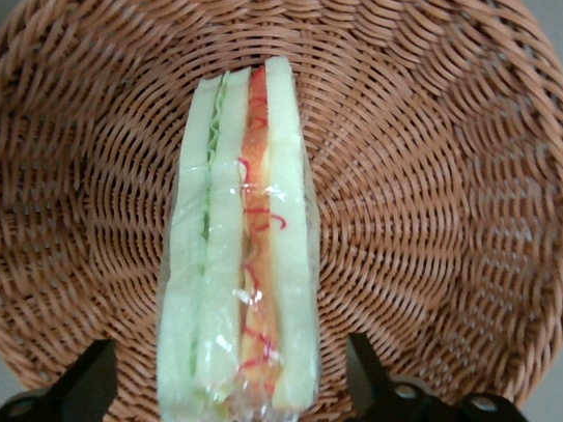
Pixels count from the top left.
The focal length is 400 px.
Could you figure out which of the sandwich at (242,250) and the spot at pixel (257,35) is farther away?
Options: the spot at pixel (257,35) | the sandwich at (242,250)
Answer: the spot at pixel (257,35)
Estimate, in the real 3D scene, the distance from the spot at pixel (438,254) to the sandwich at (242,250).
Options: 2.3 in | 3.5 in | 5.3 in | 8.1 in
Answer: 5.3 in
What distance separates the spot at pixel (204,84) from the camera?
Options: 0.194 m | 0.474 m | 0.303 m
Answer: 0.194 m
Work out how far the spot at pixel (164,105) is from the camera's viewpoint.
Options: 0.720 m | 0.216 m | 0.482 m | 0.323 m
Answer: 0.216 m
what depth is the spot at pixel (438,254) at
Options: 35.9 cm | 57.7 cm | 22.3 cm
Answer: 22.3 cm
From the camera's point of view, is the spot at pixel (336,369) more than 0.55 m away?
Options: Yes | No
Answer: No
